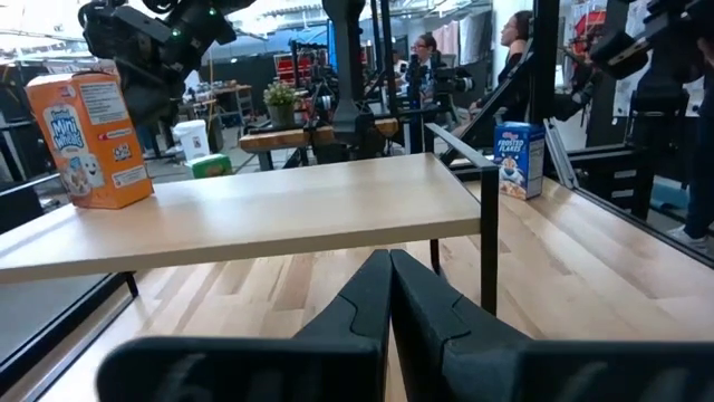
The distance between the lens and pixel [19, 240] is 30 centimetres.
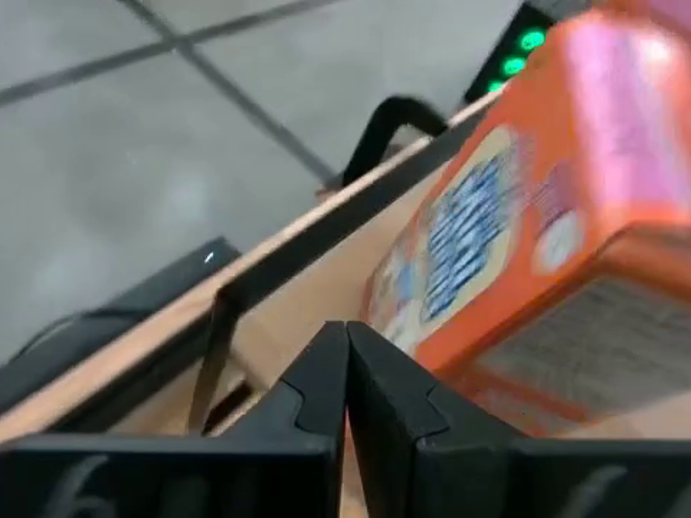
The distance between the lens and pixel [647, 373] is 12 centimetres.
